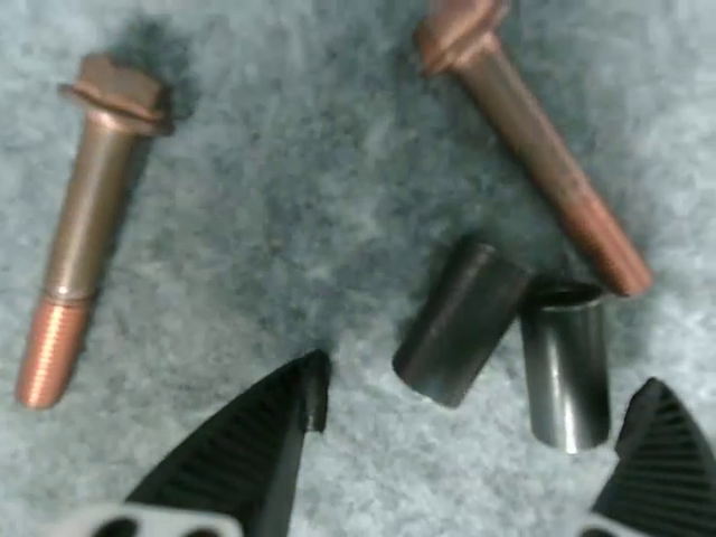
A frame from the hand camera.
Operator: dist pixel (244, 506) to the bolts seen at (92, 213)? Answer in metres. Format: JSON
Robot: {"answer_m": 0.066}
Operator: dist pixel (380, 22) to pixel (212, 357)? Answer in metres. Format: JSON
Robot: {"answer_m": 0.086}
Operator: dist pixel (245, 477) to pixel (111, 479)? Answer in metres. Format: JSON
Robot: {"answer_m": 0.066}
Operator: dist pixel (291, 16) to pixel (152, 482)? Answer in metres. Format: JSON
Robot: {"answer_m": 0.093}
